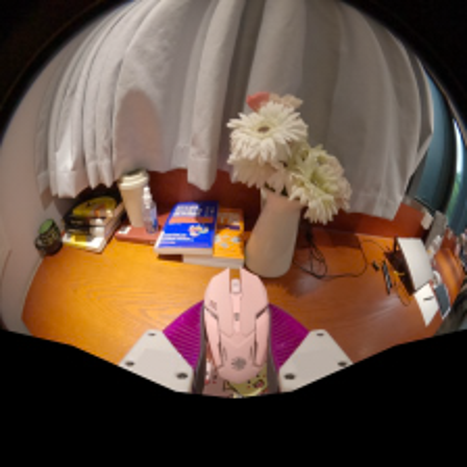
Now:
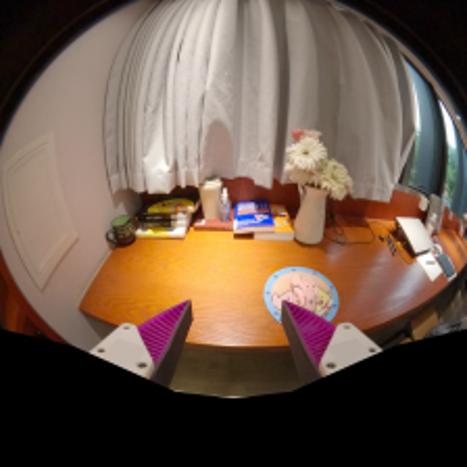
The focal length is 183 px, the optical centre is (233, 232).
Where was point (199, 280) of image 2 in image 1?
[100, 319]
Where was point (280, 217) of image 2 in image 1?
[229, 231]
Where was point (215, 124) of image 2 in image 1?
[131, 95]
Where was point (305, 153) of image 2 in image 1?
[262, 129]
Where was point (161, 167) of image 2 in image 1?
[67, 163]
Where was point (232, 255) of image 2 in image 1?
[147, 287]
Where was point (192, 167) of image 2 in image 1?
[100, 160]
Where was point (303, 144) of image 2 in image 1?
[262, 115]
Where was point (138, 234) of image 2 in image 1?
[63, 241]
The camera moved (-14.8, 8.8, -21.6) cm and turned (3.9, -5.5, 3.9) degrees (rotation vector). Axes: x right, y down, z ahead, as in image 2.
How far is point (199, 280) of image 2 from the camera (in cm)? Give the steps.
Match in image 1: (100, 319)
Lens distortion: too large to triangulate
Depth ~ 50.6 cm
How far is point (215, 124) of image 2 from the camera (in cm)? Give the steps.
Match in image 1: (131, 95)
Lens distortion: too large to triangulate
Depth ~ 50.2 cm
